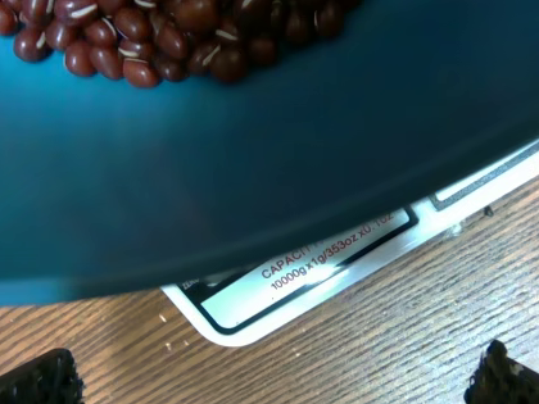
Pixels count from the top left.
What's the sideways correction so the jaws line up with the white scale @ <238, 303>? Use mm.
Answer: Left: 13 mm
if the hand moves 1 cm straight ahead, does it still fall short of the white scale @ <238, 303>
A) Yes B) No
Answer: A
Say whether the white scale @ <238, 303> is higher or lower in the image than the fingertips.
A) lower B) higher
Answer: B
